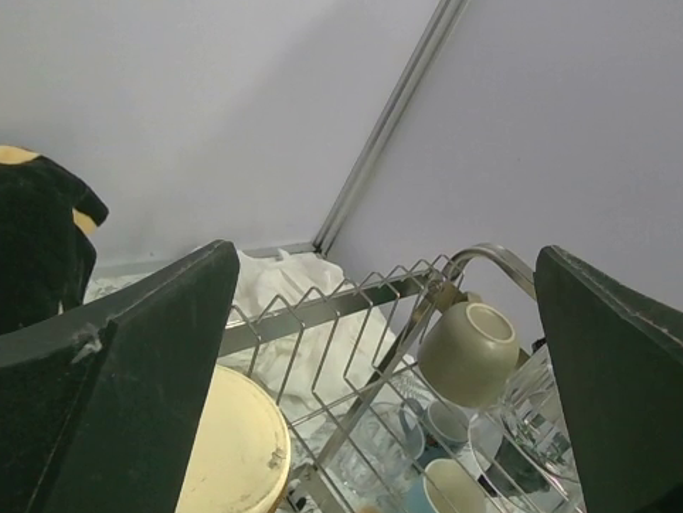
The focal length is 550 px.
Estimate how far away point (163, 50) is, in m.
0.66
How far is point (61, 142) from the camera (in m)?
0.65
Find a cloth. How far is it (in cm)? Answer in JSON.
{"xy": [16, 257], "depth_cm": 45.0}
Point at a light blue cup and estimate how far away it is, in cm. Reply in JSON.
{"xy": [444, 492], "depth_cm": 63.9}
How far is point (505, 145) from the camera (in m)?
0.89
